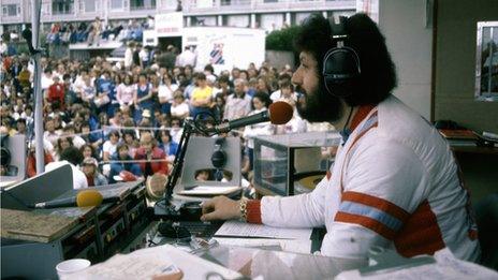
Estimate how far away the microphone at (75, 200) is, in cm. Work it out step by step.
Edges: (35, 204), (103, 197)
True span across the view ≈ 19.0 cm
Apparent span = sqrt((103 - 35)^2 + (204 - 197)^2) = 68 px
Focal length ≈ 530 px
Depth = focal length * true span / apparent span = 530 * 19.0 / 68 = 148.1 cm
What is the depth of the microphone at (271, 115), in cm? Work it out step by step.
Edges: (210, 128), (292, 116)
True span across the view ≈ 25.8 cm
Apparent span = sqrt((292 - 210)^2 + (128 - 116)^2) = 83 px
Depth = focal length * true span / apparent span = 530 * 25.8 / 83 = 164.7 cm
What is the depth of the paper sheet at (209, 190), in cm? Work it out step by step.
Edges: (180, 190), (237, 190)
True span across the view ≈ 28.6 cm
Apparent span = 237 - 180 = 57 px
Depth = focal length * true span / apparent span = 530 * 28.6 / 57 = 265.9 cm
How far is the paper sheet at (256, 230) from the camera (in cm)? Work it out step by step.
Edges: (218, 228), (311, 232)
True span across the view ≈ 28.8 cm
Apparent span = sqrt((311 - 218)^2 + (232 - 228)^2) = 93 px
Depth = focal length * true span / apparent span = 530 * 28.8 / 93 = 164.1 cm
